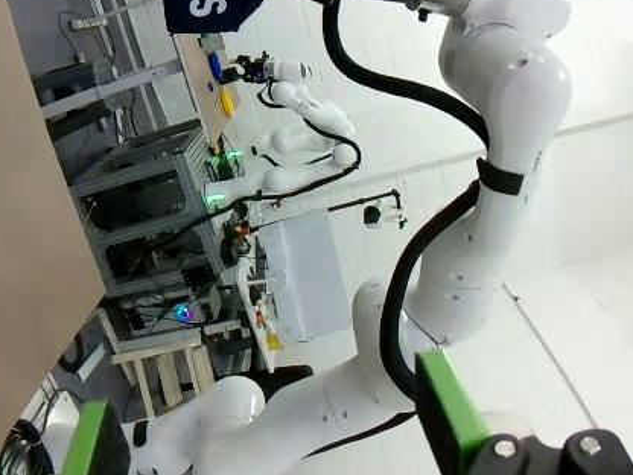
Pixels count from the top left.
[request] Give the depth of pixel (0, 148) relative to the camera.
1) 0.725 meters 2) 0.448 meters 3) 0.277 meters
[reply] 1
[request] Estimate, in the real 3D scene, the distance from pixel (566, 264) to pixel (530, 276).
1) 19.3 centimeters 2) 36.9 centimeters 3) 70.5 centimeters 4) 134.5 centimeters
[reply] 2
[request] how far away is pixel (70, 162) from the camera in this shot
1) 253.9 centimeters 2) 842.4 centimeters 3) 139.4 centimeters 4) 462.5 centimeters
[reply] 1
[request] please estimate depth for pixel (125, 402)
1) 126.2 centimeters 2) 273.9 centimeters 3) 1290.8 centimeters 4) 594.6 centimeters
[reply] 2
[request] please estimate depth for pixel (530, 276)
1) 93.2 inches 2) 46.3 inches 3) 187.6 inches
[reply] 3
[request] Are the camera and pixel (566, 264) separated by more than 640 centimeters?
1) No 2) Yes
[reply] 1
